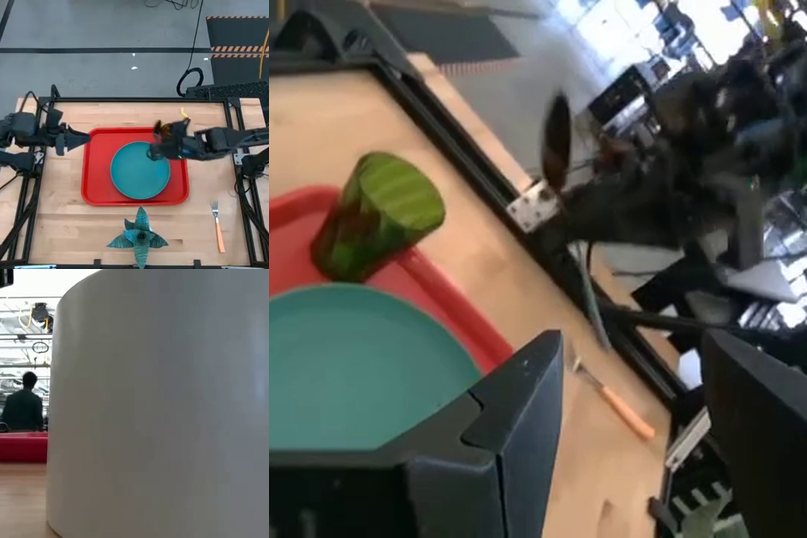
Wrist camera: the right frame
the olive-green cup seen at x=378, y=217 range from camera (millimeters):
398
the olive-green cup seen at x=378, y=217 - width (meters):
0.075
